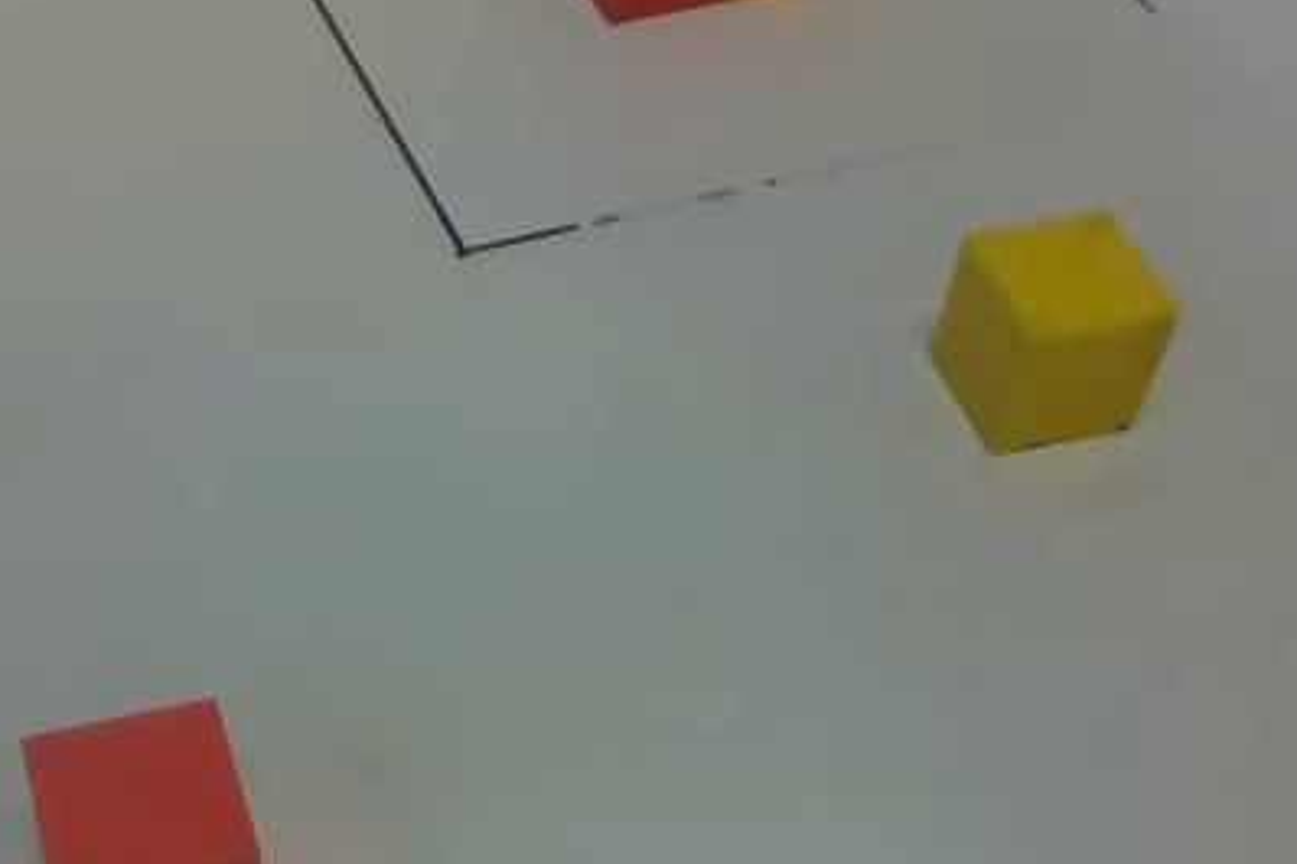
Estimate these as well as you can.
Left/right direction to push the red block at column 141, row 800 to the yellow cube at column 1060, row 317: right.
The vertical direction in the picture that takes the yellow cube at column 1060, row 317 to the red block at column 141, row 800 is down.
